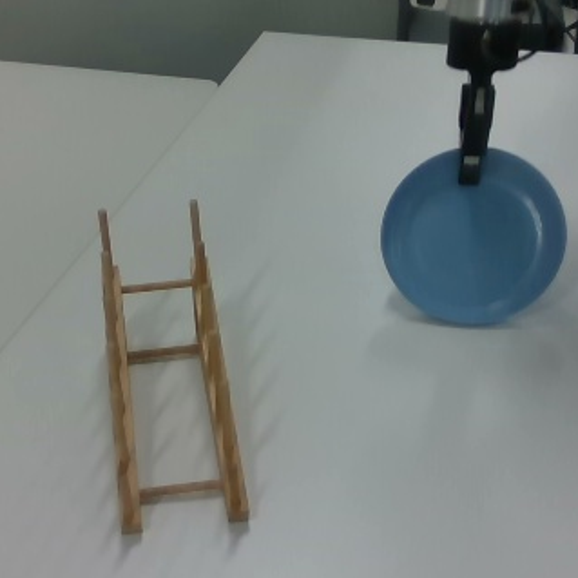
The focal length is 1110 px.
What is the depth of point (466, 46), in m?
1.164
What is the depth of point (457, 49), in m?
1.174
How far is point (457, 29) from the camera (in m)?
1.168
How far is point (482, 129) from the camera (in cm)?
117.4
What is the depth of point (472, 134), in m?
1.184
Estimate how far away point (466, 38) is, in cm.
116.1
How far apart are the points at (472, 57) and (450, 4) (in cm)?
6.0
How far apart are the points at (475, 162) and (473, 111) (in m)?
0.079
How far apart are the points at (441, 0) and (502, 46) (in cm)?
8.3
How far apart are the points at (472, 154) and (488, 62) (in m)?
0.106
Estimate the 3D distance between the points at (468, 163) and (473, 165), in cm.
0.6
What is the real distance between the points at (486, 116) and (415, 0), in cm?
16.2
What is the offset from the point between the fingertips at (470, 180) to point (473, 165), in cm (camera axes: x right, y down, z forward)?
-0.2, -1.3, -2.6
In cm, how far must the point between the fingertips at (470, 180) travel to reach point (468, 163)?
3.0
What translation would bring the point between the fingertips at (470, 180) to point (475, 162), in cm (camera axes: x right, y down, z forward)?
-0.1, -1.6, -2.8
